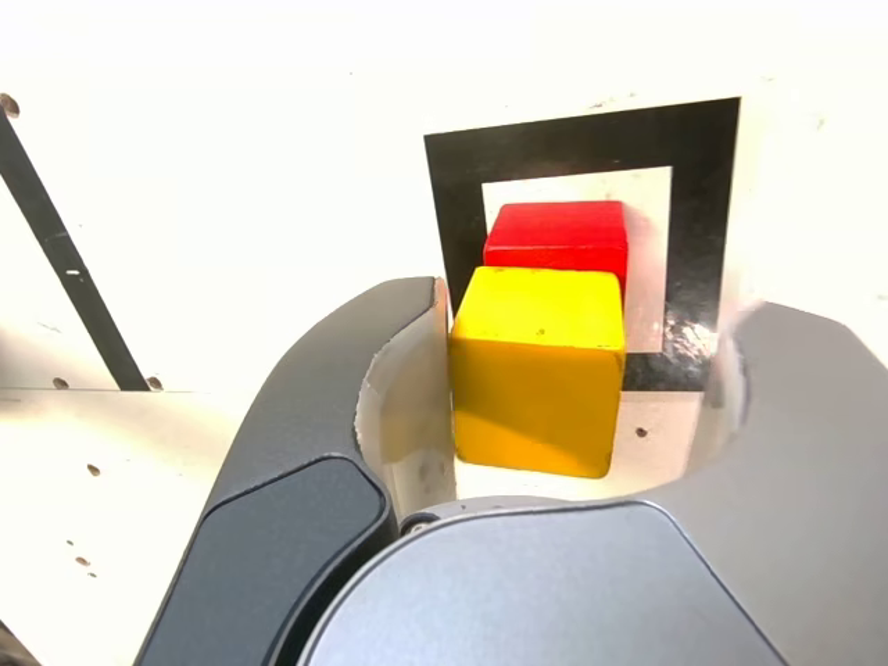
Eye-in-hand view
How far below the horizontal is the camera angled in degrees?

~57°

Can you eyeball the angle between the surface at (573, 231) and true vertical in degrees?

~0°

